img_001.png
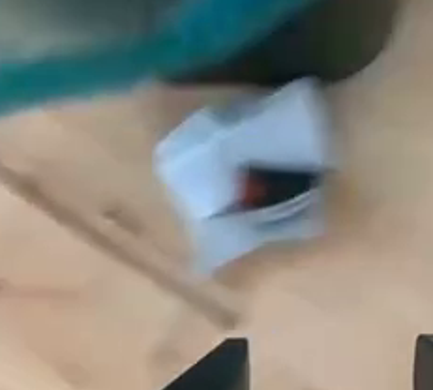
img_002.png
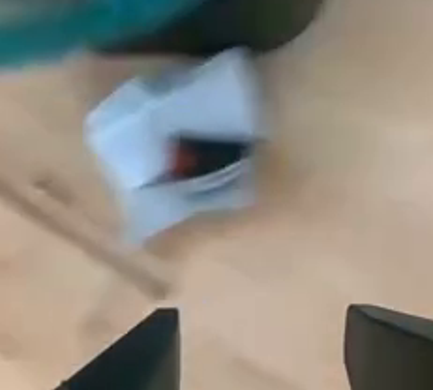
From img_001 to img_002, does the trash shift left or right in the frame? left
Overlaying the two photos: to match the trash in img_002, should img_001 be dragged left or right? left
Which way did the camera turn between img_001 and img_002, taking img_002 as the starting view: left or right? left
